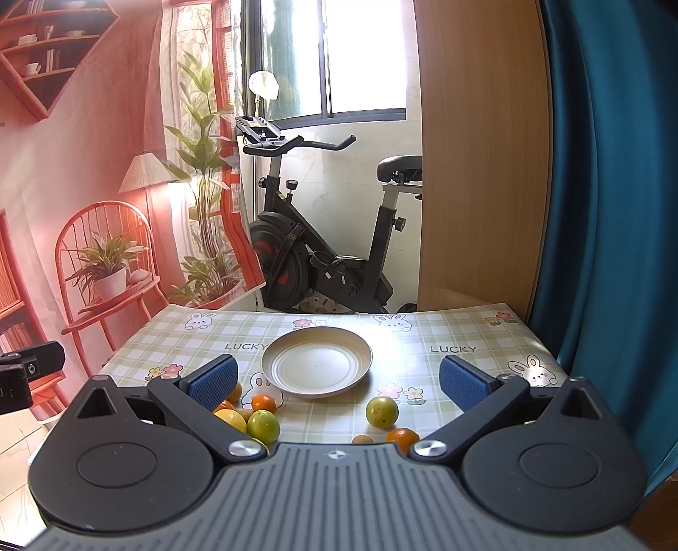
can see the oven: False.
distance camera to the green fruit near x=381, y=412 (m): 0.389
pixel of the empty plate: x=317, y=363
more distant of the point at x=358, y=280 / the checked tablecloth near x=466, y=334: point at x=358, y=280
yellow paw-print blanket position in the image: No yellow paw-print blanket in this image.
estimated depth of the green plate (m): Not in the image.
